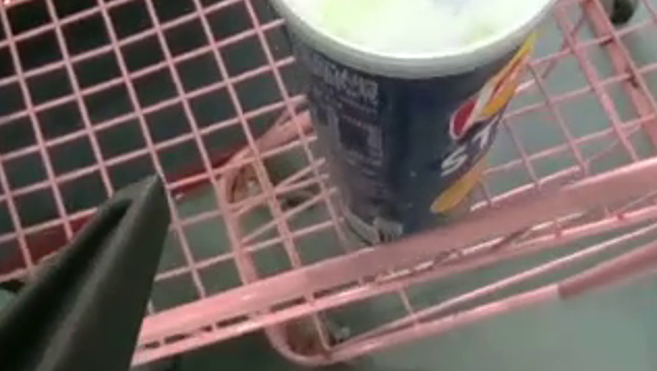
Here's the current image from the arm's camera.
Distance between the surface at (403, 19) and the surface at (98, 305) please 8.0 centimeters
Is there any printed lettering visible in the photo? Yes, there are white letters printed on the side of the container.
How far apart are the surface at (417, 56) and the can located at (407, 48) in real space, point to point? 0.3 centimeters
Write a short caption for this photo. A dark blue cup with a colourful logo stands in a pink wire basket near a dark gripper finger.
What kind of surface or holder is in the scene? It is a pink metal wire grid that looks like a basket or rack.
